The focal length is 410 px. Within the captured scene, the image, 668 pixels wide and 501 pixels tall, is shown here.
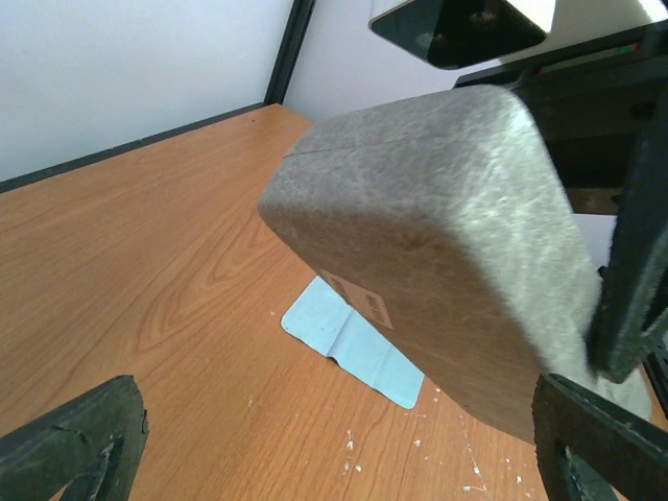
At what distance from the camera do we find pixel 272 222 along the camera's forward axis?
0.105m

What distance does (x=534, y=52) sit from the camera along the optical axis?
0.147m

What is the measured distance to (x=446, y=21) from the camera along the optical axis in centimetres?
11.8

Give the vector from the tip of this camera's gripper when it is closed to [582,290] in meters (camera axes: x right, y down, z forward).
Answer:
(0.060, -0.025, 0.004)

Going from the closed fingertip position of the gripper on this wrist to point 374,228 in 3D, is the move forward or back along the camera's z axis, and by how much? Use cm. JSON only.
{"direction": "back", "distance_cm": 2.0}

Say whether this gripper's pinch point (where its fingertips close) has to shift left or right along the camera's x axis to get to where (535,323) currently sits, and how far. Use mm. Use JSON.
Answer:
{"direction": "right", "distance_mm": 40}

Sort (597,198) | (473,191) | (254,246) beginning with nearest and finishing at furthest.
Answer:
1. (473,191)
2. (597,198)
3. (254,246)

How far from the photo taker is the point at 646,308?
106mm

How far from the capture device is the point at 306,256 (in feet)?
0.366

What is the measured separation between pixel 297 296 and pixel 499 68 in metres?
0.282

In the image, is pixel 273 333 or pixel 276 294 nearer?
pixel 273 333

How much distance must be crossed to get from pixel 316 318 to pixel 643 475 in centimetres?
33.1

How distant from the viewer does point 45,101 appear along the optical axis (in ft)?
1.286

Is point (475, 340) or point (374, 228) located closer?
point (374, 228)

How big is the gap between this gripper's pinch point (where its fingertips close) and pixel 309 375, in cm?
24.6

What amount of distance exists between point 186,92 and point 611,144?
56.6 centimetres

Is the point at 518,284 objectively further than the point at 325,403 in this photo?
No

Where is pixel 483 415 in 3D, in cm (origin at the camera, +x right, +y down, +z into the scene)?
(6.2, 6.6, 16.3)

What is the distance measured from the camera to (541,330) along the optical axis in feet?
0.278

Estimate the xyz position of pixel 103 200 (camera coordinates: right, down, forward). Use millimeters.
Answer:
(-222, -50, 398)

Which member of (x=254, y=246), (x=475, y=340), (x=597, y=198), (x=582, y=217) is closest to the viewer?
(x=475, y=340)

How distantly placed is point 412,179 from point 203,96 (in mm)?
632

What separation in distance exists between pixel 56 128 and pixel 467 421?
1.612 feet

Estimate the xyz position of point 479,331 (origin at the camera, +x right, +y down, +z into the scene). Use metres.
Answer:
(0.033, 0.018, 0.091)

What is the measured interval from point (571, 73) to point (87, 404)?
16.1 centimetres

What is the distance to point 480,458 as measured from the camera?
0.331 meters

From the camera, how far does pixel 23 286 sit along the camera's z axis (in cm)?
29.5
